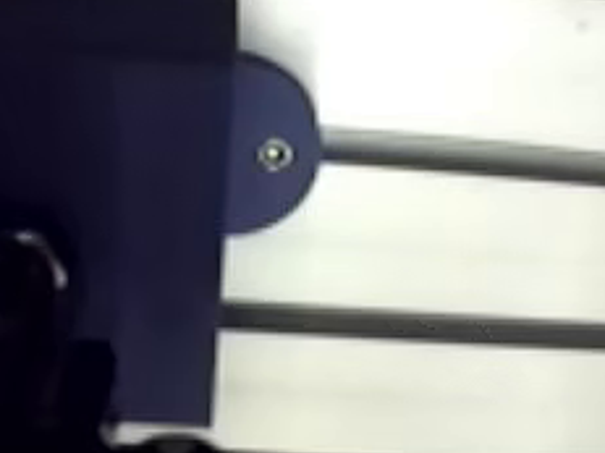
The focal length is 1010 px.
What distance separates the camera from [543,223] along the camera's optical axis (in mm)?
262

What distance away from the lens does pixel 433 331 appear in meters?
0.279

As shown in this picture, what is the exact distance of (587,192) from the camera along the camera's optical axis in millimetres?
258

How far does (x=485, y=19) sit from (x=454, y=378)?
0.335 ft

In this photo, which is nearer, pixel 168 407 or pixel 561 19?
pixel 168 407

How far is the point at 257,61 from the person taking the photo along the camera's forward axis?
235mm

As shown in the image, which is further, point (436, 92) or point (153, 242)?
point (436, 92)

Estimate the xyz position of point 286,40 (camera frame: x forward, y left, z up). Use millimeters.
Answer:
(237, 4, 44)

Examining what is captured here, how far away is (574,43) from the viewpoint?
0.790ft

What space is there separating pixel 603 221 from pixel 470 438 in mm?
76

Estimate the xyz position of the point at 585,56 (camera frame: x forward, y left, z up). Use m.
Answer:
(0.242, -0.071, 0.043)

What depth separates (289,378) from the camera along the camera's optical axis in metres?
0.277

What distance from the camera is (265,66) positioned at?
9.17 inches

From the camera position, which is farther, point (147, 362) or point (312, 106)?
point (312, 106)

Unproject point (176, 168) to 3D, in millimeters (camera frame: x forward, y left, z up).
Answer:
(174, 22, 10)

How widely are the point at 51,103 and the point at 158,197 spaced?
0.025m

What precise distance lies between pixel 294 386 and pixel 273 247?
0.043 metres

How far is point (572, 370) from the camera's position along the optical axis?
28.1 cm

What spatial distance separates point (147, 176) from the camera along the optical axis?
0.573 feet

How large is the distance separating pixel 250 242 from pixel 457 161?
0.189 feet

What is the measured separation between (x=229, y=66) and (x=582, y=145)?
0.391 ft
